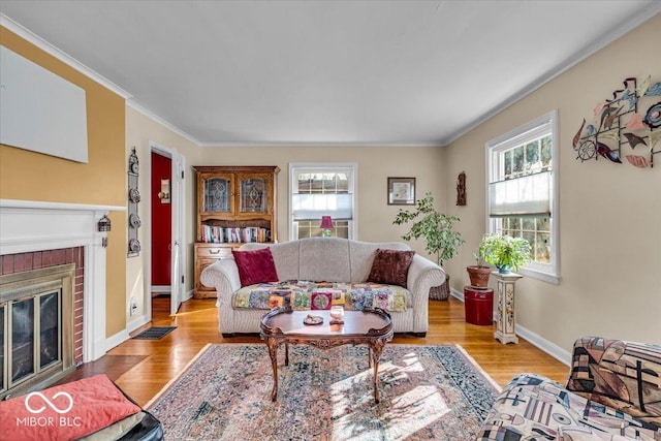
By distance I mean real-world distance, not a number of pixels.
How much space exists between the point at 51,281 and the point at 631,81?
4.35m

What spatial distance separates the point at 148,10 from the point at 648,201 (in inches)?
131

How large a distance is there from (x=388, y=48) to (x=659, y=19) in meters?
1.62

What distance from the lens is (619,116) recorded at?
6.98ft

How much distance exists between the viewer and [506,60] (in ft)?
8.23

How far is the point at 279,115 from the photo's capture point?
3.81 meters

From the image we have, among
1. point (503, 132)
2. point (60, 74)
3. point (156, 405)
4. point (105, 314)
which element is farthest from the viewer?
point (503, 132)

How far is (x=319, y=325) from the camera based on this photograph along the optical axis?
2270mm

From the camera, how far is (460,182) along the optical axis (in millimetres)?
4672

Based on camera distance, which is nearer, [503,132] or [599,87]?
[599,87]

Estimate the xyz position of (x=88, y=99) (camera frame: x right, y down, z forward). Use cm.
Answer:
(-208, -104, 267)

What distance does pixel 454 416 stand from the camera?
192cm

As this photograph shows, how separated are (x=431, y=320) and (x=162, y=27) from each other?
3.76 m

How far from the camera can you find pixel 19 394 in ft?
6.79

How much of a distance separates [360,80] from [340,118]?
3.59 ft

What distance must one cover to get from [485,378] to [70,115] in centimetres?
380

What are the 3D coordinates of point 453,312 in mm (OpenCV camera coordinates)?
(1588, 1183, 4000)

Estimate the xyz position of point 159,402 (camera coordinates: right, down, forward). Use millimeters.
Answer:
(-1141, 1214, 2076)

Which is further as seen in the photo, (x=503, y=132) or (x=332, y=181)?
(x=332, y=181)

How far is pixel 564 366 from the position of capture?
2559 mm

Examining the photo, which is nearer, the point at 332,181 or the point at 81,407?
the point at 81,407

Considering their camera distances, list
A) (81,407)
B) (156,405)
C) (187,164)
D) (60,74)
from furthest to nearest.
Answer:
(187,164)
(60,74)
(156,405)
(81,407)

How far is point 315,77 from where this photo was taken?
2.80 m
